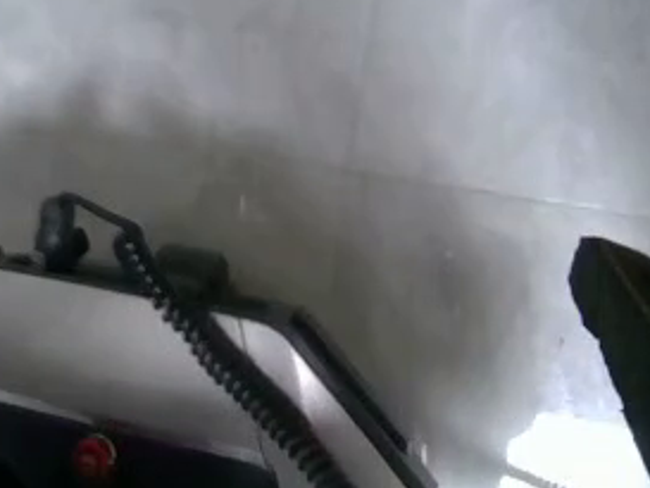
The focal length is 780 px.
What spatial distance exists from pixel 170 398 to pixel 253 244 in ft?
0.82

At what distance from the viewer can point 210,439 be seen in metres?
0.53

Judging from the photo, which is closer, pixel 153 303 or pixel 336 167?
pixel 153 303

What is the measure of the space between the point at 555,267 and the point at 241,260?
28.3 centimetres

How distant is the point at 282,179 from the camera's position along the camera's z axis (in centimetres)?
73.7

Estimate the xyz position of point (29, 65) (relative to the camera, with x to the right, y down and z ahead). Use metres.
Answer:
(-0.292, -0.176, 0.748)

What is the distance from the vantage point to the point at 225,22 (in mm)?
727

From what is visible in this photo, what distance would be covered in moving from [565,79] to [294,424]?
1.295ft

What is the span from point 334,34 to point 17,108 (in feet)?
1.05

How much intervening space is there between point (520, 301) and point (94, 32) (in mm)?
471

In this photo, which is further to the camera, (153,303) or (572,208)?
(572,208)

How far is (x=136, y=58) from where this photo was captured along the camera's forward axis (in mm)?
738

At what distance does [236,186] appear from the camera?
0.74 meters

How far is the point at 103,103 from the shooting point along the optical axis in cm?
74.6

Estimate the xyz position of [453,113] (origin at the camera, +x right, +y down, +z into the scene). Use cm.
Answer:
(11.1, -11.5, 71.6)

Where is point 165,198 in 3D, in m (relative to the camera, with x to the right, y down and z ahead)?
(-0.156, -0.044, 0.750)

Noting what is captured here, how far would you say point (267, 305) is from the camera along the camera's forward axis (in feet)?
1.74

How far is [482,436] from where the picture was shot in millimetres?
745

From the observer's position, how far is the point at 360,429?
20.41 inches

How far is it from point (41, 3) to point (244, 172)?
0.26 m

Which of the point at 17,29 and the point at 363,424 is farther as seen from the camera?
the point at 17,29
